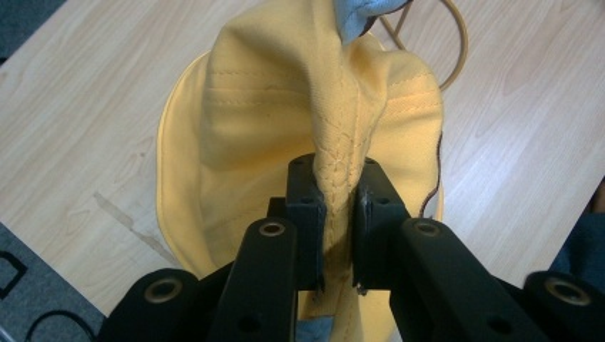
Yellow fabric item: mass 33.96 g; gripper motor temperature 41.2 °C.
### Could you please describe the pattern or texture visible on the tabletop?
Pale wood grain

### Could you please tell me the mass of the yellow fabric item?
33.96 g

### camera to the fabric ridge located at (336, 177) distance pls
In meters, please.
The depth is 0.088 m.

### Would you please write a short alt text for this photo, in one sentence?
A black two-fingered gripper pinches a fold of yellow fabric above a light wooden surface.

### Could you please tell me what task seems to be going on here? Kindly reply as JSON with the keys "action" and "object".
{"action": "gripping or handling", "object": "yellow fabric item that looks like a hat"}

